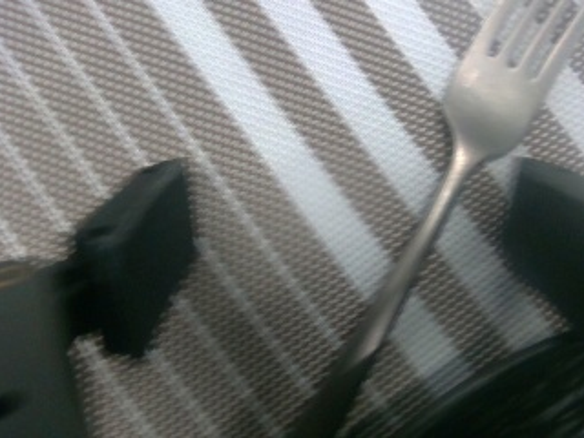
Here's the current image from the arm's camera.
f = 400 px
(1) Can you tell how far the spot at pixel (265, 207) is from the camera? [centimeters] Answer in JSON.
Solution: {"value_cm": 10.2}
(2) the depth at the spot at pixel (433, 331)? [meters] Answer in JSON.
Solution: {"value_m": 0.099}
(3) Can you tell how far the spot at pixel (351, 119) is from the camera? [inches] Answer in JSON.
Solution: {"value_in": 4.0}
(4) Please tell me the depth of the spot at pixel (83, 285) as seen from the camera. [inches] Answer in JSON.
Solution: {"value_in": 2.7}
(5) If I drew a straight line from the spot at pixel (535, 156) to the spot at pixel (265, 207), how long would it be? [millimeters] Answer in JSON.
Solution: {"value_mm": 71}
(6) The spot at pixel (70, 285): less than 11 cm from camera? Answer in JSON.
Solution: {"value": true}
